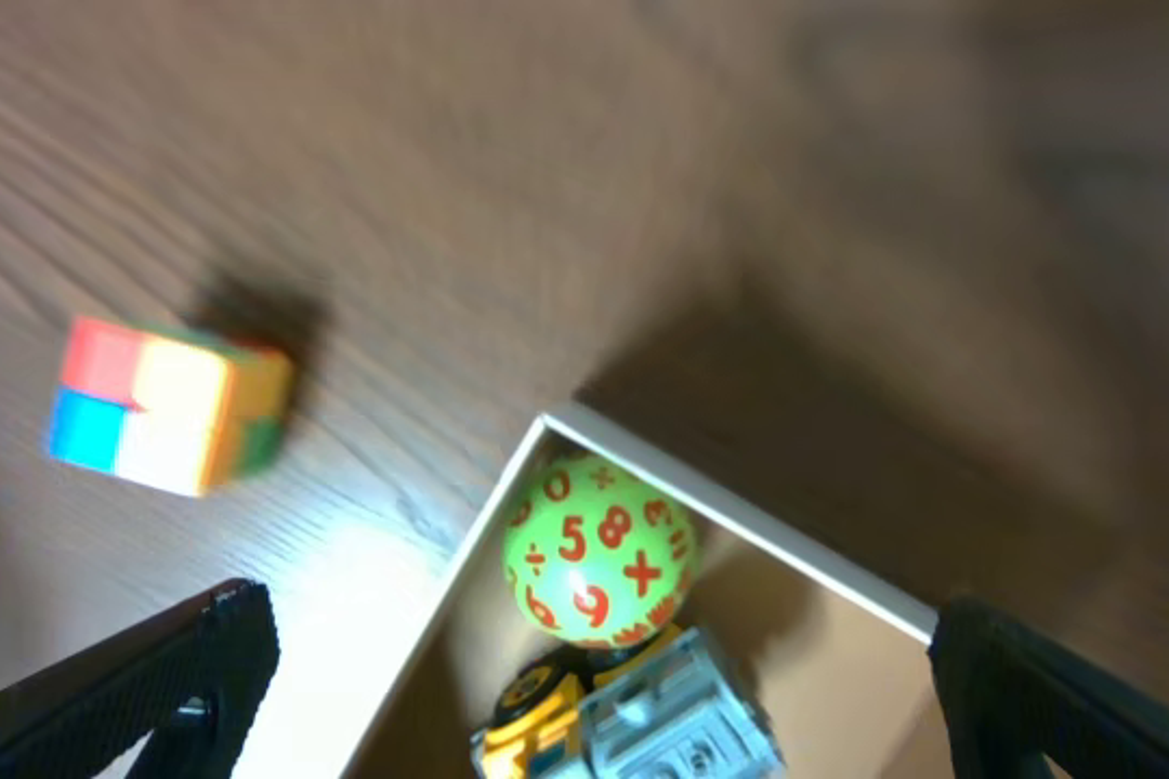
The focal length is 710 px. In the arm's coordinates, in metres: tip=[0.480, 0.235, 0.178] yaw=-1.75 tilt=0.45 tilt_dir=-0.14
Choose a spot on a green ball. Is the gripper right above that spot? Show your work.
Green ball: pixel (600, 544)
Where the gripper would land: (606, 509)
Offset right in the image ≈ -0.001 m
Offset up in the image ≈ -0.010 m
Image right, in the arm's axes = (cos(yaw), sin(yaw)) = (cos(-1.75), sin(-1.75)) = (-0.178, -0.984)
Image up, in the arm's axes = (-sin(yaw), cos(yaw)) = (0.984, -0.178)
Move = offset right × image right + offset up × image up = -0.001 × (-0.178, -0.984) + (-0.010) × (0.984, -0.178) = (-0.010, 0.003) m
Goal = tip + move = (0.480, 0.235) + (-0.010, 0.003) = (0.470, 0.238) m
Length of the move = √((-0.010)² + 0.003²) = 0.010 m
Lined up (within 0.02 m)? 0.010 < 0.02, so yes
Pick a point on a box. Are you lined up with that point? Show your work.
Box: pixel (823, 630)
Where the gripper would land: (606, 509)
Offset right in the image ≈ 0.086 m
Offset up in the image ≈ -0.058 m
Image right, in the arm's axes = (cos(yaw), sin(yaw)) = (cos(-1.75), sin(-1.75)) = (-0.178, -0.984)
Image up, in the arm's axes = (-sin(yaw), cos(yaw)) = (0.984, -0.178)
Move = offset right × image right + offset up × image up = 0.086 × (-0.178, -0.984) + (-0.058) × (0.984, -0.178) = (-0.072, -0.074) m
Goal = tip + move = (0.480, 0.235) + (-0.072, -0.074) = (0.408, 0.161) m
Length of the move = √((-0.072)² + (-0.074)²) = 0.103 m
Lined up (within 0.02 m)? 0.103 ≥ 0.02, so no
